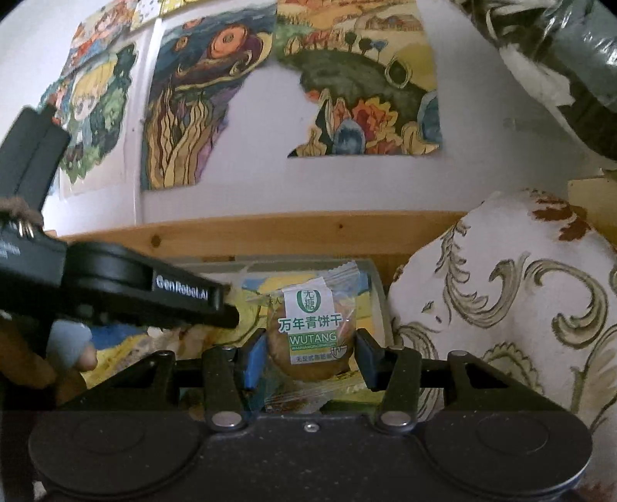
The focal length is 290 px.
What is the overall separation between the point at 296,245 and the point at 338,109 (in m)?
0.221

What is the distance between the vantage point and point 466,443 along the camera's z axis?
4.4 centimetres

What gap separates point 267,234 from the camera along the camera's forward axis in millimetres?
374

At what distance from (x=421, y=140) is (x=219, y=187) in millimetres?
324

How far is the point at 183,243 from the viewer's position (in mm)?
393

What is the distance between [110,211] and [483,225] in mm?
621

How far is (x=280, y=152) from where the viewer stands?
1.367 ft

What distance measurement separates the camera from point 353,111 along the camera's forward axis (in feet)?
1.281

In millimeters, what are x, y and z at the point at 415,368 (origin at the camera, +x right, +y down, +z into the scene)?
(32, 31, 80)

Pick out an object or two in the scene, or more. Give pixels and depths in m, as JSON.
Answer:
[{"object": "cloth-covered bulge", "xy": [501, 290], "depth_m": 0.169}]

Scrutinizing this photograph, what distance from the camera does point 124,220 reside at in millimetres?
473

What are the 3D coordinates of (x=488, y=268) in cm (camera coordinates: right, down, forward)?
(13.7, 0.1, 19.4)

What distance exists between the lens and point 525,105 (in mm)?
337

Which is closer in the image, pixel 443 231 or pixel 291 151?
pixel 443 231

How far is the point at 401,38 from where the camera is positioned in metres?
0.349

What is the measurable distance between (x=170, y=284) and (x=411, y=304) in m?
0.196

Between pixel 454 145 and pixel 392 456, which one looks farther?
pixel 454 145

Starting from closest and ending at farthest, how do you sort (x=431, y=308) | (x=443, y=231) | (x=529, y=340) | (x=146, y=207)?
(x=529, y=340) < (x=431, y=308) < (x=443, y=231) < (x=146, y=207)
